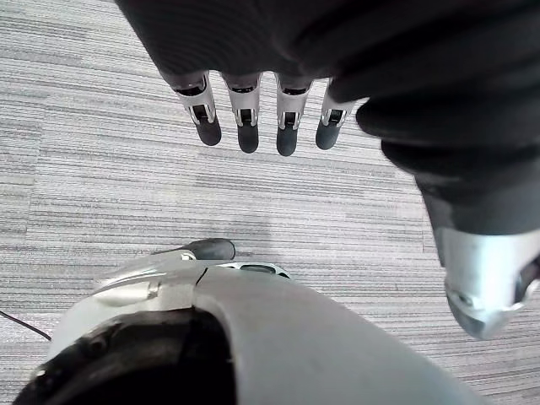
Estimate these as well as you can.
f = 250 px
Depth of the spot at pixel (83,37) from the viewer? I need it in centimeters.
Roughly 55.4 centimeters.
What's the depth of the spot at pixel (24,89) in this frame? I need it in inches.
Maybe 20.6 inches.
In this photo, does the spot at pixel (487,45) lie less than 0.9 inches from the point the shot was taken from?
No.
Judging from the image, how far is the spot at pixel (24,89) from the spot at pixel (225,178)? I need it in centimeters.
approx 44.7 centimeters
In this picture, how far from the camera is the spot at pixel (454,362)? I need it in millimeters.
Maybe 680 millimeters.
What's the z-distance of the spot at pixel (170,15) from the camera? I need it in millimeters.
Approximately 62 millimeters.
